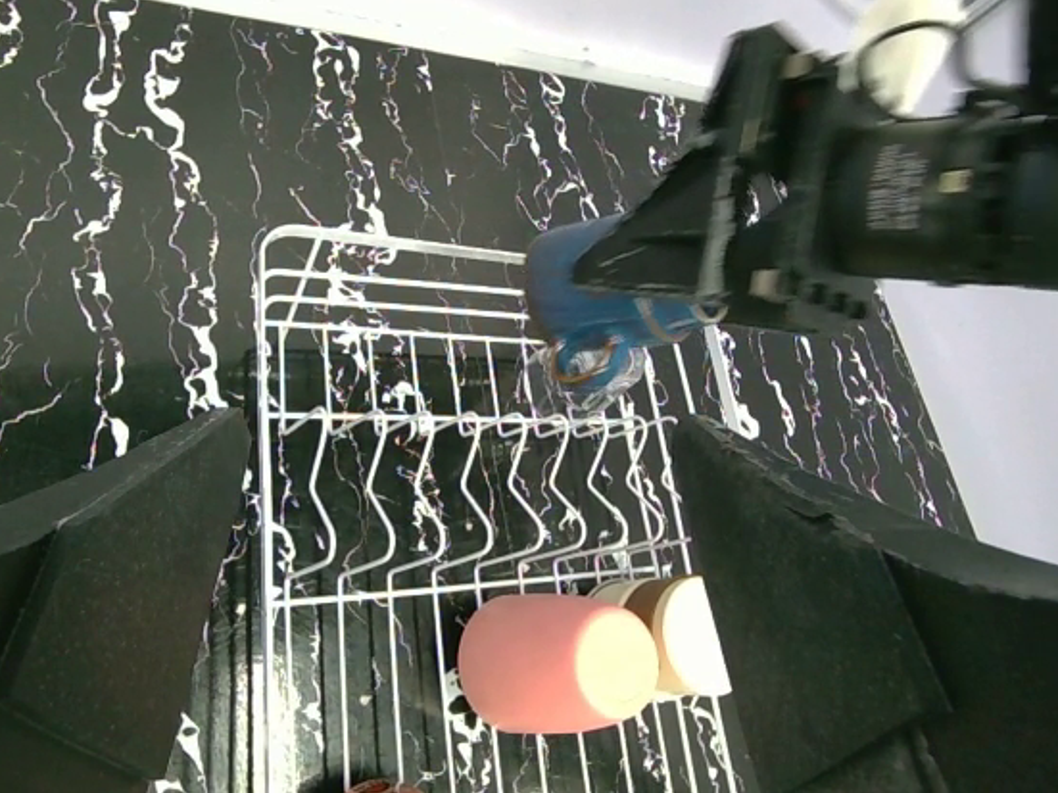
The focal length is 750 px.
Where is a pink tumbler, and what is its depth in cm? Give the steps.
Location: (550, 665)
Opposite edges: (558, 596), (558, 732)
Apparent size = 732 - 596 = 136 px
True size ≈ 6.7 cm
Distance = focal length × true size / apparent size = 750 × 6.7 / 136 = 36.9 cm
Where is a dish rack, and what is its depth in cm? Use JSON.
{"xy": [431, 486], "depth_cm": 50.5}
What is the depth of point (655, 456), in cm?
59.6
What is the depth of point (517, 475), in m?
0.536
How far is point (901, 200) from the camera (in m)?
0.250
